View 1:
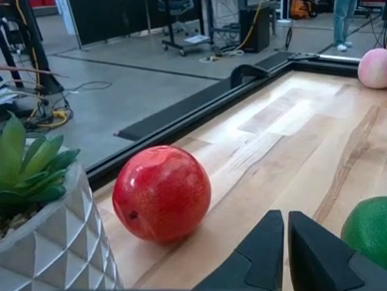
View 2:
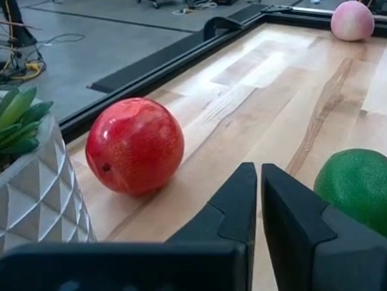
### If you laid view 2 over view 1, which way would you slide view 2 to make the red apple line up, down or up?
Down.

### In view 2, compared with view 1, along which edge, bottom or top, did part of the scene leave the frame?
Top.

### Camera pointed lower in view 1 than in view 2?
No.

